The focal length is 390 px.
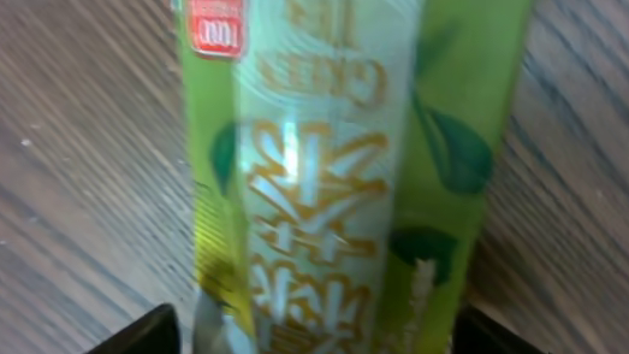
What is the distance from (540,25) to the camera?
8.8 cm

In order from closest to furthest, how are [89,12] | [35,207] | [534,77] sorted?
[534,77]
[89,12]
[35,207]

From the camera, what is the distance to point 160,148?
11.7 centimetres

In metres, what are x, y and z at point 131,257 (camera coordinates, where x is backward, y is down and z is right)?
(-0.129, 0.027, -0.061)

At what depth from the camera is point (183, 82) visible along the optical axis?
0.364ft

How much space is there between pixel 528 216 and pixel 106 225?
0.127 meters

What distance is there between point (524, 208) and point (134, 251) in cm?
11.8

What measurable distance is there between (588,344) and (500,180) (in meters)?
0.051

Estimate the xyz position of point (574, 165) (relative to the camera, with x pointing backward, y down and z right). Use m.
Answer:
(-0.093, -0.003, 0.063)

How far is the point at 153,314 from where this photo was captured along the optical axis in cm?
8.4

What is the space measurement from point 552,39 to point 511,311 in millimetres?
70

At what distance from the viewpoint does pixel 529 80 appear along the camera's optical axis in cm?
9.1

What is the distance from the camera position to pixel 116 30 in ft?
0.367

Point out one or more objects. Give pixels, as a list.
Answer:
- green tea packet (330, 175)

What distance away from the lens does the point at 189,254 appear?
0.124 metres

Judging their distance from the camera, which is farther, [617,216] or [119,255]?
[119,255]

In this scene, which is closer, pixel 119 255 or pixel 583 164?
pixel 583 164

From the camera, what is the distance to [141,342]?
0.075 meters
